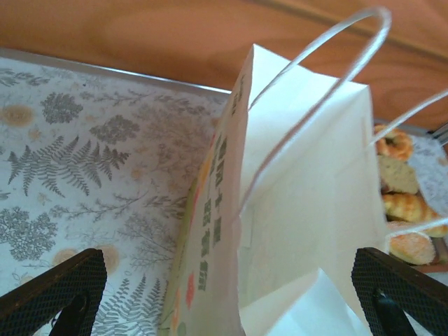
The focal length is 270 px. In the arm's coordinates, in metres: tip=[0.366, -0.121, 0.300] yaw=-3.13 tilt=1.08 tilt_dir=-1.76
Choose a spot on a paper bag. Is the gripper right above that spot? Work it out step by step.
Paper bag: pixel (255, 269)
Where the gripper would land: (144, 320)
Error right in the picture: about 0.129 m
Error up in the picture: about 0.058 m
Picture right, in the arm's axes = (cos(yaw), sin(yaw)) = (cos(-3.13), sin(-3.13)) = (-1.000, -0.012)
Picture up, in the arm's axes = (-sin(yaw), cos(yaw)) = (0.012, -1.000)
Move = error right * picture right + error up * picture up = 0.129 * (-1.000, -0.012) + 0.058 * (0.012, -1.000) = (-0.128, -0.060) m
Goal = tip + move = (0.366, -0.121) + (-0.128, -0.060) = (0.238, -0.181) m
Distance to move = sqrt((-0.128)^2 + (-0.060)^2) = 0.141 m
Lined up (within 0.02 m)? 0.141 >= 0.02, so no
